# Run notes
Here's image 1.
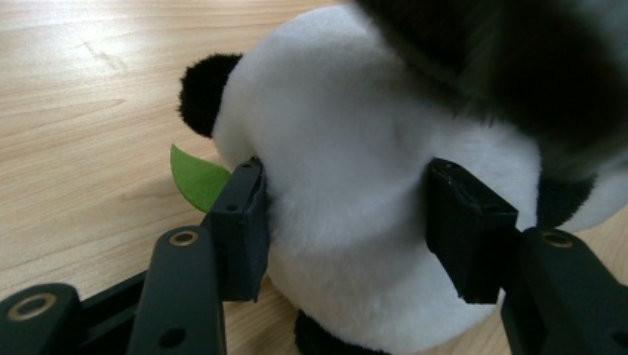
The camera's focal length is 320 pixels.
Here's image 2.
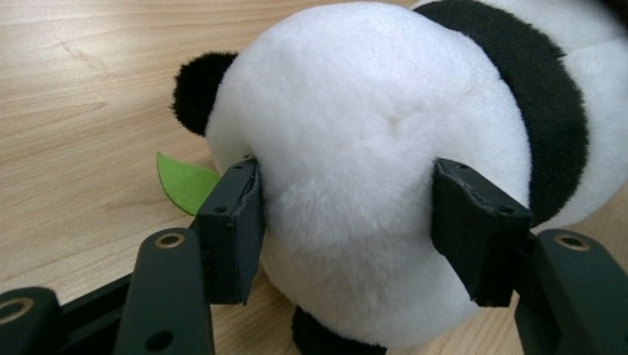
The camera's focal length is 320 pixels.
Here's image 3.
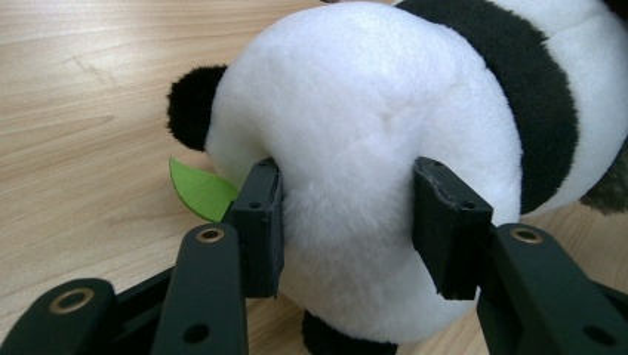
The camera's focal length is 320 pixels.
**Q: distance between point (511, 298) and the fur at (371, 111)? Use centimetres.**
around 5.3 cm

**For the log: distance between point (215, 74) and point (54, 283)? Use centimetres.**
around 10.3 cm

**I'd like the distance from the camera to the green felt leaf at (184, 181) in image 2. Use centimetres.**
around 16.1 cm

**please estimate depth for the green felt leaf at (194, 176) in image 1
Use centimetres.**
around 16.1 cm

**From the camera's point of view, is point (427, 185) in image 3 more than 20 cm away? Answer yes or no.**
no

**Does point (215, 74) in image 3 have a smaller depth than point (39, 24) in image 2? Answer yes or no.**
yes

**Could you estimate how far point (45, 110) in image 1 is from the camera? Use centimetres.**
around 15.7 cm

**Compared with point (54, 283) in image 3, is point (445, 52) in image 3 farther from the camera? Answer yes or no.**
no

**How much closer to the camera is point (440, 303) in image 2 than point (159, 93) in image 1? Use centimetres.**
8.9 cm

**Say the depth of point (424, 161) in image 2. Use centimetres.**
around 9.1 cm

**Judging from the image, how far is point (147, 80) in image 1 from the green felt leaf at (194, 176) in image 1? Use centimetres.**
around 7.5 cm

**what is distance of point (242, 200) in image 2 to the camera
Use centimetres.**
around 8.0 cm

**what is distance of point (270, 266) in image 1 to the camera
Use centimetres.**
around 10.3 cm

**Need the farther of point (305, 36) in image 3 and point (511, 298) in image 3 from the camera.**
point (305, 36) in image 3

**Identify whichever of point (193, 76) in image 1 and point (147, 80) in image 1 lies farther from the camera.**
point (147, 80) in image 1

